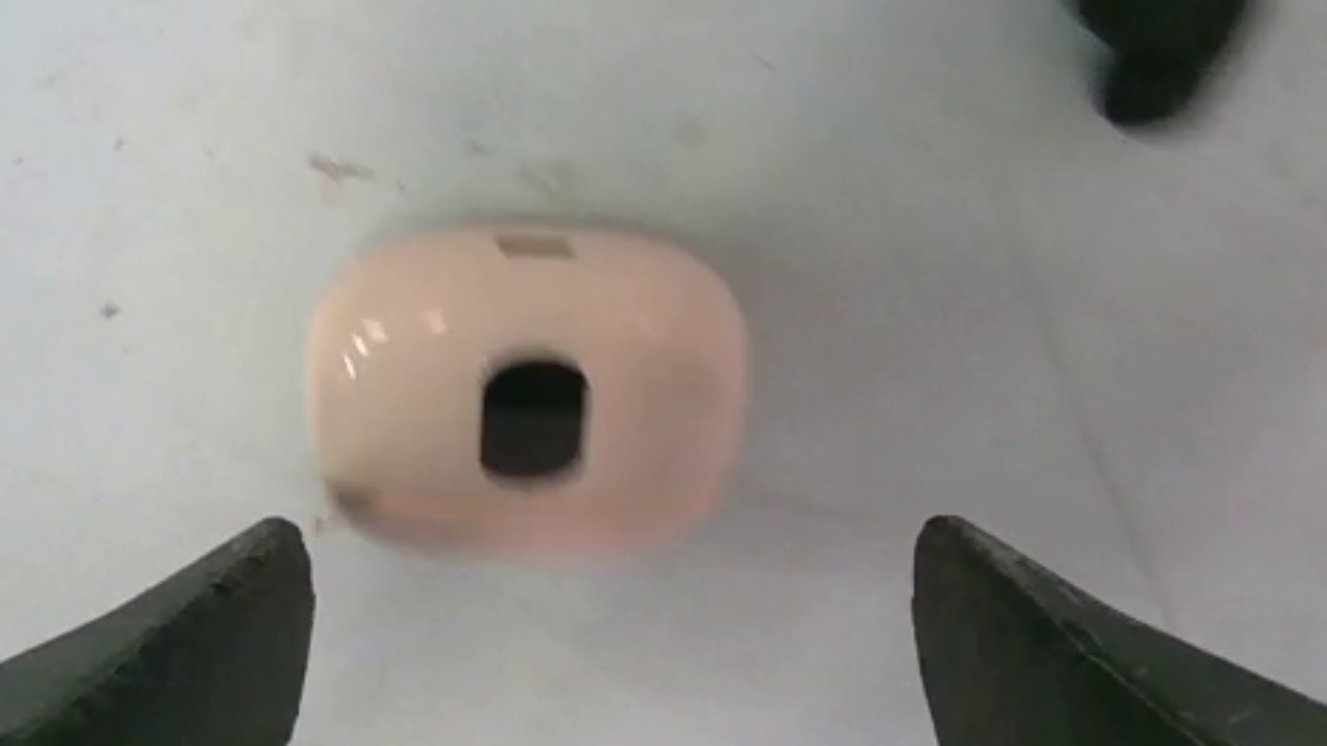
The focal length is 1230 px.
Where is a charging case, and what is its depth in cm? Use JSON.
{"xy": [528, 354], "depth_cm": 13.8}
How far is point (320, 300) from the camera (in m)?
0.156
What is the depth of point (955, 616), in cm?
12.9
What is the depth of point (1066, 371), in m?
0.176
